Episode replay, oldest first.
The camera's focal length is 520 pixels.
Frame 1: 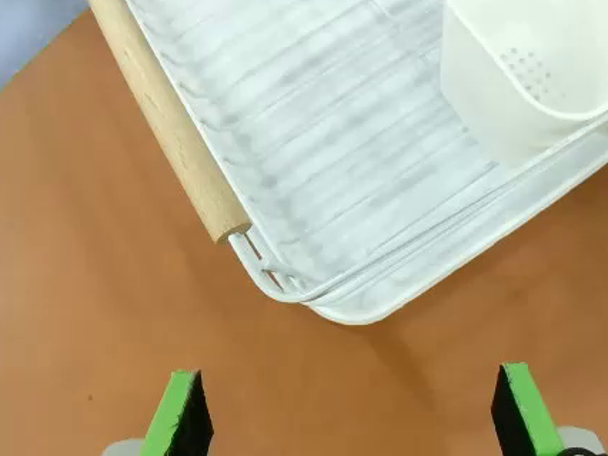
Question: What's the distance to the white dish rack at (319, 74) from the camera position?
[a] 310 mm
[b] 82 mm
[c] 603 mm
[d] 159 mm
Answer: [a]

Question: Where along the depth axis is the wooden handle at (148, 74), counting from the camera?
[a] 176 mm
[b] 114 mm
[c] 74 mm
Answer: [a]

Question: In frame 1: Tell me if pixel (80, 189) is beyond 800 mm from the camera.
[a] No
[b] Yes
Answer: [a]

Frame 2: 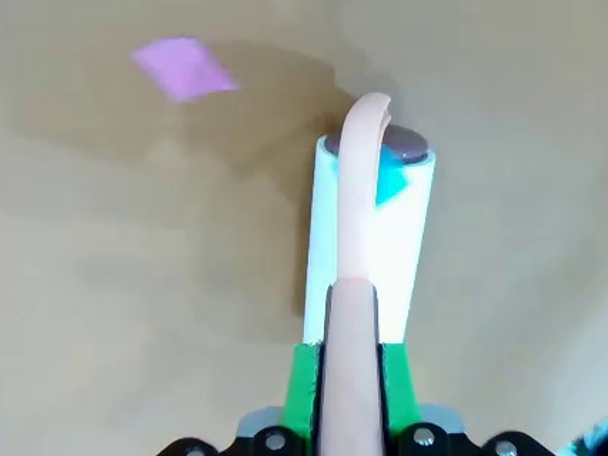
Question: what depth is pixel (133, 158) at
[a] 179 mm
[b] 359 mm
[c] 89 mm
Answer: [a]

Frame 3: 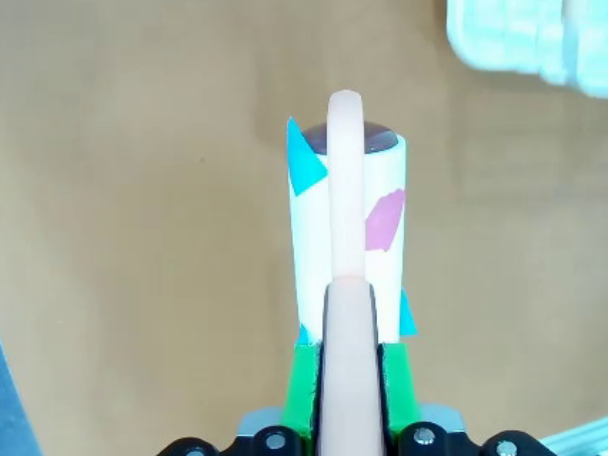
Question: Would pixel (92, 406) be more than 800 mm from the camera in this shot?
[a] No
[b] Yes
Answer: [a]

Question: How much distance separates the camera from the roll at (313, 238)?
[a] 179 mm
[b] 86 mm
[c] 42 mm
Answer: [a]

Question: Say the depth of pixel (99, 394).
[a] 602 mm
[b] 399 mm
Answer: [b]

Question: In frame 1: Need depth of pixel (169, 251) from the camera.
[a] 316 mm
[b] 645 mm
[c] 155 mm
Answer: [a]

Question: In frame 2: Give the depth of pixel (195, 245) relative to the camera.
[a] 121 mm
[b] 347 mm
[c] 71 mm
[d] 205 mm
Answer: [d]

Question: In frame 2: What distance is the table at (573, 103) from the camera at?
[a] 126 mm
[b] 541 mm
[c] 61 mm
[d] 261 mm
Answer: [d]

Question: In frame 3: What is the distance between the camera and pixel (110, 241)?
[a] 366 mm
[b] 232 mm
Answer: [a]

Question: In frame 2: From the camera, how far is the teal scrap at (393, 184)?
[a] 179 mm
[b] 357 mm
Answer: [a]

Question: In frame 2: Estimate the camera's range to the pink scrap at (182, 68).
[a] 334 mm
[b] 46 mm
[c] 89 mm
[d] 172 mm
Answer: [d]

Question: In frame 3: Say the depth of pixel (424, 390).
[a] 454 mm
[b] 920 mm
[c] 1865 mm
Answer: [a]

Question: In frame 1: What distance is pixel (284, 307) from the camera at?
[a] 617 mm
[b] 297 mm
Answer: [b]

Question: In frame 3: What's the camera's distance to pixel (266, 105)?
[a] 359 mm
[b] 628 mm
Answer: [a]

